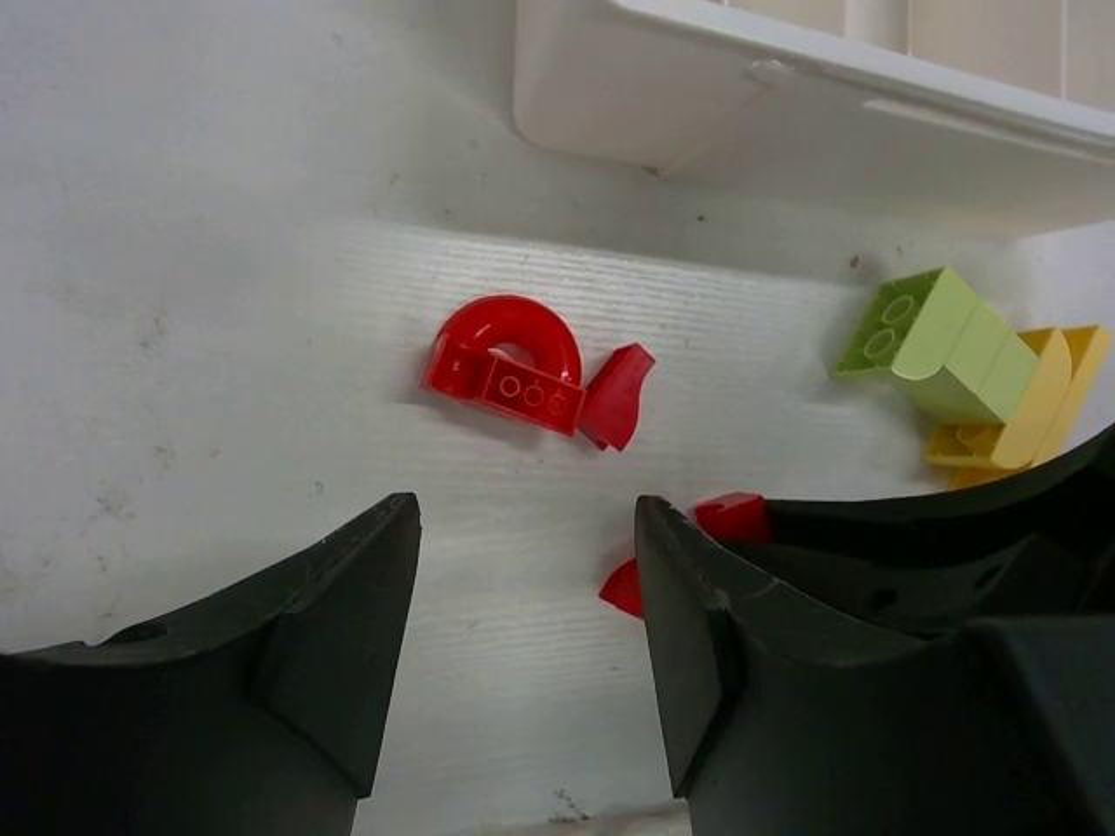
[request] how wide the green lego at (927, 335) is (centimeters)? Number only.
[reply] 6.4
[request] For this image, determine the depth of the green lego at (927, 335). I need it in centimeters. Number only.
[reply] 24.1
